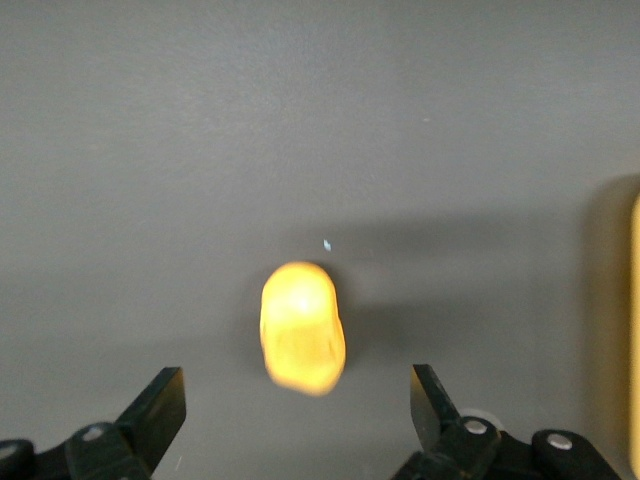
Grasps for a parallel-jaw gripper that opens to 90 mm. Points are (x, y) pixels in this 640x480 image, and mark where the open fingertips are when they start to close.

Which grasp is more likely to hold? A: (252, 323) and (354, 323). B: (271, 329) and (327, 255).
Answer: A

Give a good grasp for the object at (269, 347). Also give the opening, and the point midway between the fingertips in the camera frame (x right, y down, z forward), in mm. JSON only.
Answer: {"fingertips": [[249, 317], [357, 319]], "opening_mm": 80, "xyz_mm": [-14, 55, 287]}

